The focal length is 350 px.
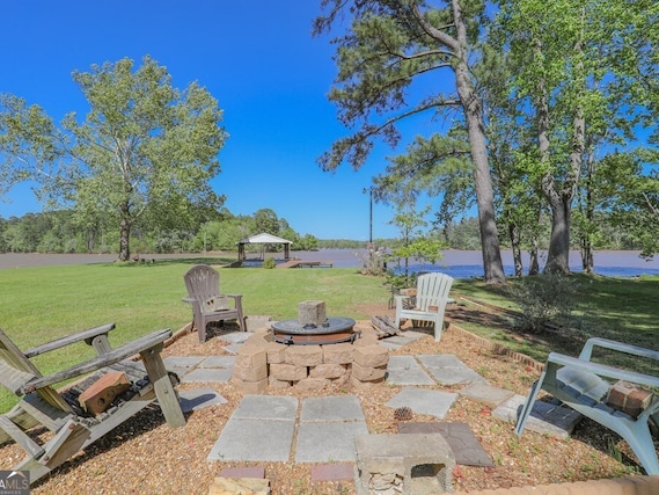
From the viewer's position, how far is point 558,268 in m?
12.1

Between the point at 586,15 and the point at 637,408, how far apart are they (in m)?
13.2

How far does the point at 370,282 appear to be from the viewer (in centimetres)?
1257

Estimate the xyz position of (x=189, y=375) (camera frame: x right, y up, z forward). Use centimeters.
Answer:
(-148, -135, 368)

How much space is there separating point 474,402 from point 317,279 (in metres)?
10.8

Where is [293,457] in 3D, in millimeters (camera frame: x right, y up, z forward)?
(-230, -1344, 2230)

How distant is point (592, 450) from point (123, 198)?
23.4m

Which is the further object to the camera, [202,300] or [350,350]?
[202,300]

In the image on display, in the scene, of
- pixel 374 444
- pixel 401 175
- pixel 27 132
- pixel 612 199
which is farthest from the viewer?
pixel 27 132

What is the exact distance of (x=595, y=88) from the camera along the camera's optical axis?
1152 cm

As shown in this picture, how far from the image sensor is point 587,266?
17.0 meters

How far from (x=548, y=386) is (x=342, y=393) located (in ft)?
5.42

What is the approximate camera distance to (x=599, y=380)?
2.64 m

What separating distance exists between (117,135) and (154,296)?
17.6 meters

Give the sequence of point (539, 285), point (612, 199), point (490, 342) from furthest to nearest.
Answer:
point (612, 199)
point (539, 285)
point (490, 342)

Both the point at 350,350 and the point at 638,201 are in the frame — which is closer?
the point at 350,350

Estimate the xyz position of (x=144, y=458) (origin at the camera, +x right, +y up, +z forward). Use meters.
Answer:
(-1.19, -1.35, 2.23)

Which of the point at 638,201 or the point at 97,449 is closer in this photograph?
the point at 97,449

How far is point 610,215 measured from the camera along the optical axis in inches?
640

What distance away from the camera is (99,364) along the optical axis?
6.91 ft

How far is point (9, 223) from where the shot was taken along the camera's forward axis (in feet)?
216

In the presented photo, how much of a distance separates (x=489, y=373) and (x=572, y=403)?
139cm

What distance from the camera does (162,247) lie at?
1762 inches
